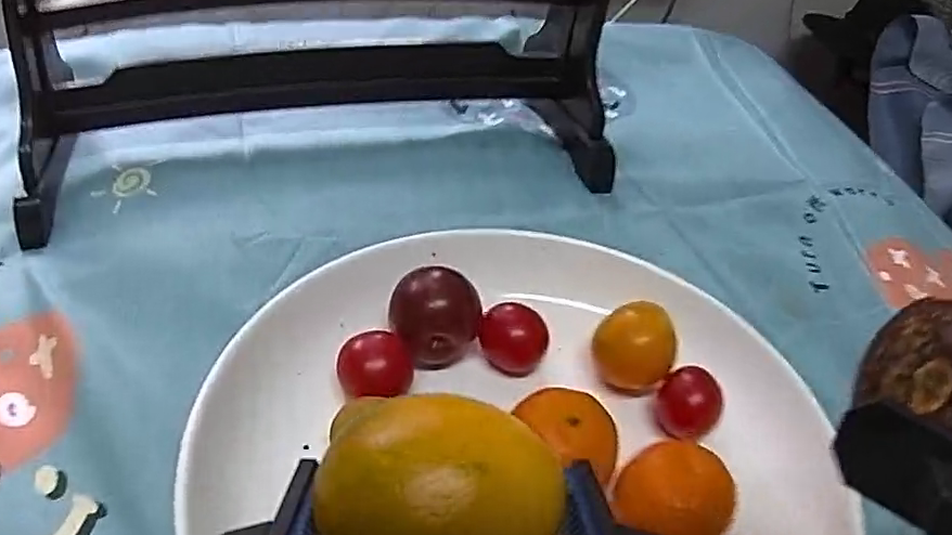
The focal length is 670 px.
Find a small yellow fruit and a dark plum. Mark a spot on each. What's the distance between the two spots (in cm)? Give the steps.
Small yellow fruit: pixel (635, 343), depth ≈ 26.8 cm
Dark plum: pixel (435, 315), depth ≈ 26.4 cm
Difference in the image plane ≈ 8.4 cm
Depth difference = 26.8 - 26.4 = 0.4 cm
Distance = sqrt(difference in the image plane^2 + depth difference^2) = sqrt(8.4^2 + 0.4^2) = 8.4 cm
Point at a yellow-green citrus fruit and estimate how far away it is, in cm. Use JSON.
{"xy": [436, 500], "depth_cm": 9.5}
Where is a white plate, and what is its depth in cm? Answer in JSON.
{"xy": [246, 484], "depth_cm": 22.3}
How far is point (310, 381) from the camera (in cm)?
26.4
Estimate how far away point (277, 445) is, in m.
0.241
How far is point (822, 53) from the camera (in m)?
1.120
